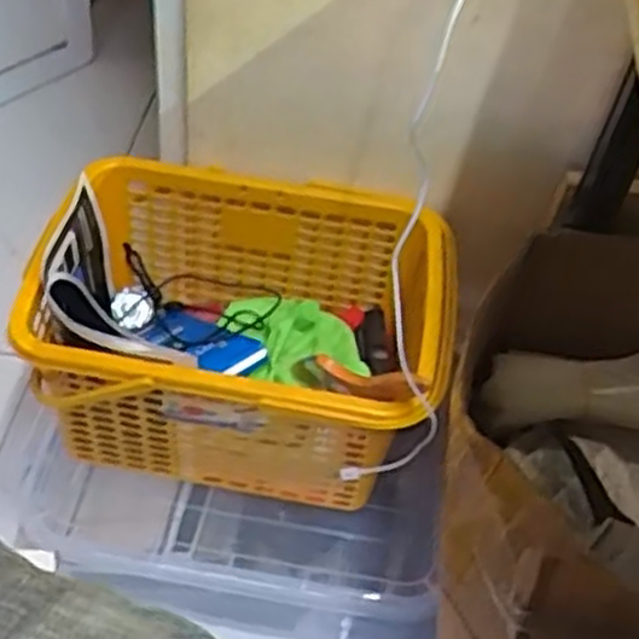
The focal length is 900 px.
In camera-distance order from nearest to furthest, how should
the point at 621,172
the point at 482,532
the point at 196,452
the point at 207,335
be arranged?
the point at 482,532
the point at 621,172
the point at 196,452
the point at 207,335

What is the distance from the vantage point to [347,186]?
83.3 cm

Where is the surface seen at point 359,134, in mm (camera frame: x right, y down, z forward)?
(35, -161, 778)

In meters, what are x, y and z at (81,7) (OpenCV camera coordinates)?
(-0.394, -0.515, 1.453)

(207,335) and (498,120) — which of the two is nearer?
(498,120)

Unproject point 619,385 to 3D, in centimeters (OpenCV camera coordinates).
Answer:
(26.3, 5.8, 80.1)

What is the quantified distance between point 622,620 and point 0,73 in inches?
50.57

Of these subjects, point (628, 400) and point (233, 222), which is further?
point (233, 222)

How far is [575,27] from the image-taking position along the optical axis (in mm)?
670

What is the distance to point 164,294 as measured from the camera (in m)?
0.947

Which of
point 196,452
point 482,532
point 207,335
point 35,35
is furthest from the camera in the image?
point 35,35

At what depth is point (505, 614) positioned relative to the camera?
1.944 ft

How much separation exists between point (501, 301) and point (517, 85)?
191mm

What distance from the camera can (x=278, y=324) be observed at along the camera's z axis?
2.881ft

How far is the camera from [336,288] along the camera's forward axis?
3.025ft

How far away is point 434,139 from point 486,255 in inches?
6.36

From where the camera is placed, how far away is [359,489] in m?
0.809

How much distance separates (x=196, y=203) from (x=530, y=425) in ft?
1.232

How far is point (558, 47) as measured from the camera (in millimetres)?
699

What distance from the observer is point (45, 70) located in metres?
1.480

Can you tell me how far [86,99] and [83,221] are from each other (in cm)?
76.0

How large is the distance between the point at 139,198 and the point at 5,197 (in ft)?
2.214

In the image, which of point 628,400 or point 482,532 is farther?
point 628,400
